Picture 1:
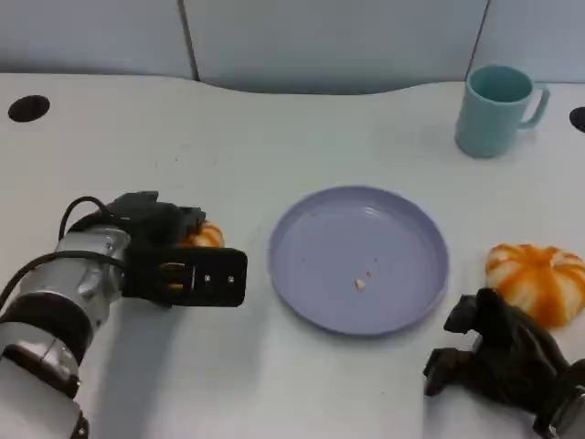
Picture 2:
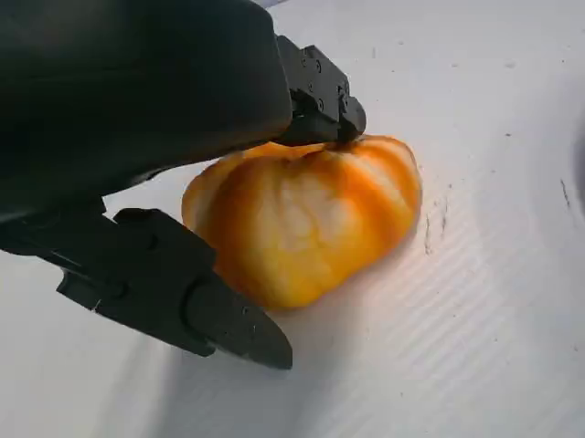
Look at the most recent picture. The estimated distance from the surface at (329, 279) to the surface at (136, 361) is 4.2 inches.
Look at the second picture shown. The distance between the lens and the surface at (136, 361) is 6.8 inches.
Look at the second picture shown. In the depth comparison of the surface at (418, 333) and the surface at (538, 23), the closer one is the surface at (418, 333).
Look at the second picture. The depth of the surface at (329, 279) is 5.4 inches.
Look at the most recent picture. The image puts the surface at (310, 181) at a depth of 5.3 inches.
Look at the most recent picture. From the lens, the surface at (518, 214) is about 6.0 inches away.
